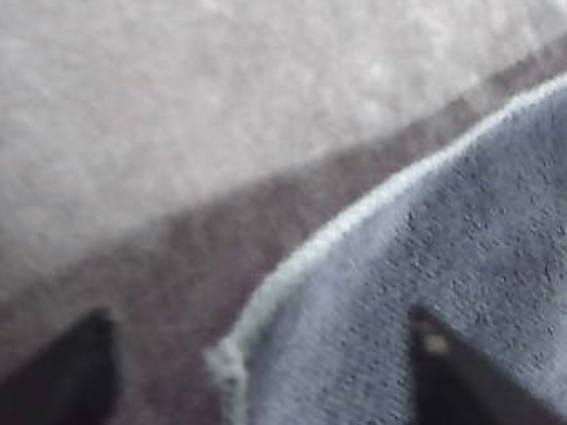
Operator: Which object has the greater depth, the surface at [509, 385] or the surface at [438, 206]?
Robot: Probably the surface at [438, 206].
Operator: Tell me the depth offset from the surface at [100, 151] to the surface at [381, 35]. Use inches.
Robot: Roughly 2.1 inches farther from the camera.
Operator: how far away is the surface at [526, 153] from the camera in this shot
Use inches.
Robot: It's roughly 8.7 inches from the lens.
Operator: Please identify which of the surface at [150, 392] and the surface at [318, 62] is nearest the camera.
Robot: The surface at [150, 392] is nearer the lens.
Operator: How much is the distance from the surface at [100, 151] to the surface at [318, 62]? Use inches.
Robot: The distance is about 2.4 inches.
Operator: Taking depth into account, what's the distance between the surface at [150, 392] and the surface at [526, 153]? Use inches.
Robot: ~5.3 inches
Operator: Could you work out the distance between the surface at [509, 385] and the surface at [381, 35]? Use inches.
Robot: That's roughly 4.4 inches.
